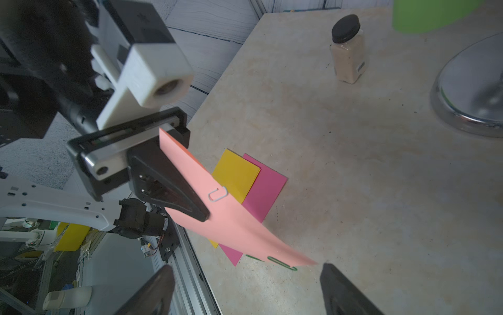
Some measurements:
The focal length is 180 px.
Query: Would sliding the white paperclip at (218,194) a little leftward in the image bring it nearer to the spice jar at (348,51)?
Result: no
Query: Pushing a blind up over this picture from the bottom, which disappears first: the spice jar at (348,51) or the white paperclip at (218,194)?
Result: the white paperclip
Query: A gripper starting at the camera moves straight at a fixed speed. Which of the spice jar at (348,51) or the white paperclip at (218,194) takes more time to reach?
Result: the spice jar
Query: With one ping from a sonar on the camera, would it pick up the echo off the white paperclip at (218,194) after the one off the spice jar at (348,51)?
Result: no
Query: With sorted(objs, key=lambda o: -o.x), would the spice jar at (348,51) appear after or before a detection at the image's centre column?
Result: before
